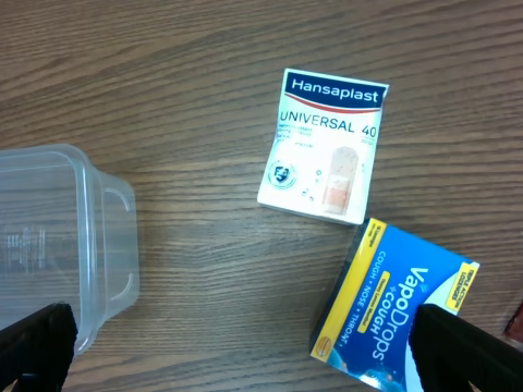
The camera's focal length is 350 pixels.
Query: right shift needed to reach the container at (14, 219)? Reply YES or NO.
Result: NO
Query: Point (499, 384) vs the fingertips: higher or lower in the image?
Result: lower
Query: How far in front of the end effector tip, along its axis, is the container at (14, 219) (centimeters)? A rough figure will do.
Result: 22 centimeters
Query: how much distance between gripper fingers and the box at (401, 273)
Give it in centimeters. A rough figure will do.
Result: 20 centimeters
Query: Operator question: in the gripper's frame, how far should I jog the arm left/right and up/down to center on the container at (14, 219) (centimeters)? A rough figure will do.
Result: left by 21 centimeters; down by 9 centimeters
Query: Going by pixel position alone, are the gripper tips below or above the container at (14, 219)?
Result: below
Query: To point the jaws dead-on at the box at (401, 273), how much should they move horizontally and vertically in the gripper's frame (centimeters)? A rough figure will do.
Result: right by 12 centimeters; down by 9 centimeters
